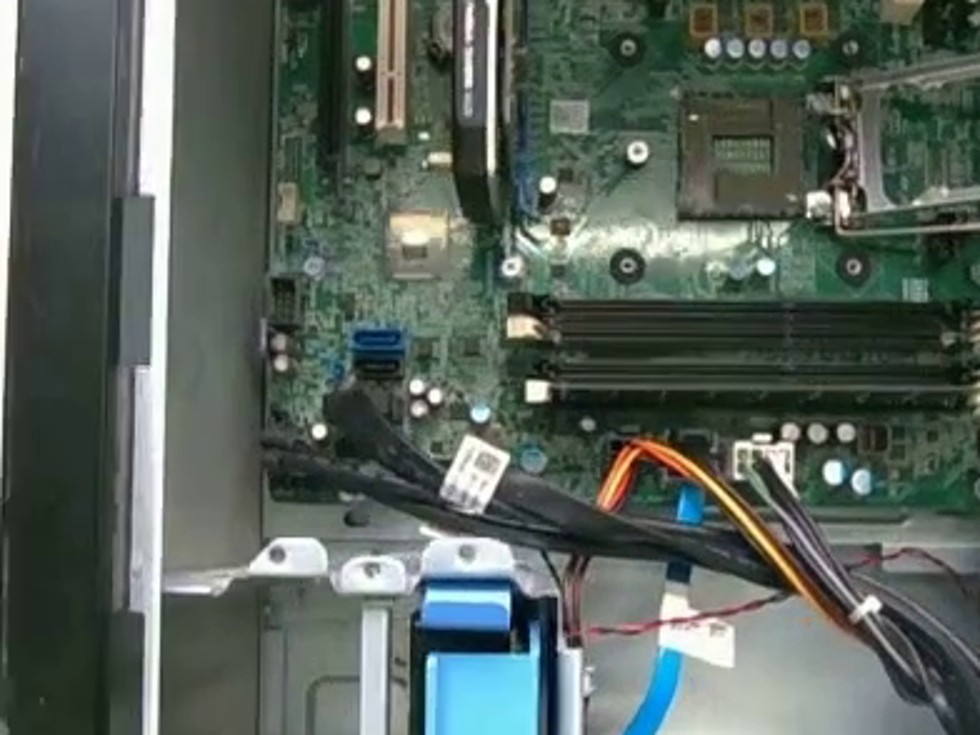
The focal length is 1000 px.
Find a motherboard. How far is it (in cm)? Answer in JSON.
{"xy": [573, 166], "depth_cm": 33.3}
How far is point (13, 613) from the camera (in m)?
0.172
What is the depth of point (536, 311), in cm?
31.5
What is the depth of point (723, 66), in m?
0.332
